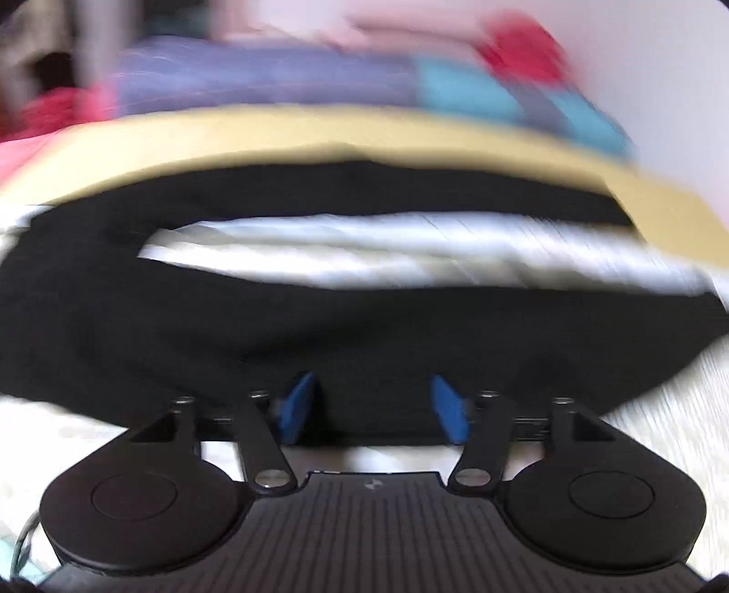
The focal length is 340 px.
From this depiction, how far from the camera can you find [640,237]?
29.7cm

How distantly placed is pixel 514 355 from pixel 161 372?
0.178 meters

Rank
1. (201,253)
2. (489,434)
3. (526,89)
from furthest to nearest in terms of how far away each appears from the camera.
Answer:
(526,89) → (201,253) → (489,434)

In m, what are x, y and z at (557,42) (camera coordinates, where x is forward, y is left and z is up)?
(0.991, -0.798, 1.098)

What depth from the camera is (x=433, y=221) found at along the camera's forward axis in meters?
0.270

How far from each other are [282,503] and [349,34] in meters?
1.614

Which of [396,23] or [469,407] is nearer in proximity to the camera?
[469,407]

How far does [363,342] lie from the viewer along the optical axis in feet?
0.526

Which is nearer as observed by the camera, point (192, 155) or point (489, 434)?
point (489, 434)

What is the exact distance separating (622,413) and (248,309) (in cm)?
21.4

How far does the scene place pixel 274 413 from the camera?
3.58 inches

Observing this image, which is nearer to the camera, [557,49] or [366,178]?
[366,178]

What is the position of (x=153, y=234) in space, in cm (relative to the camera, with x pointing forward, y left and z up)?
(23.8, 18.2, 5.3)

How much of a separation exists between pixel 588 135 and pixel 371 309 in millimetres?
996

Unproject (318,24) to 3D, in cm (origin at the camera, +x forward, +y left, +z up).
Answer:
(113.1, 23.8, 120.1)

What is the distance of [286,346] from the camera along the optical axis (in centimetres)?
15.7

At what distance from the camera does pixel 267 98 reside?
801 millimetres

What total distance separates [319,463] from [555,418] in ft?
0.305

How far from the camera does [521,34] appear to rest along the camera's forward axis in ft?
3.007

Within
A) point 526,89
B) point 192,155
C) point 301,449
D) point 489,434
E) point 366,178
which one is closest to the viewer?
point 489,434

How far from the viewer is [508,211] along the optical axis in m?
0.291

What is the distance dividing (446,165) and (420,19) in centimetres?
102.5

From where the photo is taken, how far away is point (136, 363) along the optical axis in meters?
0.144
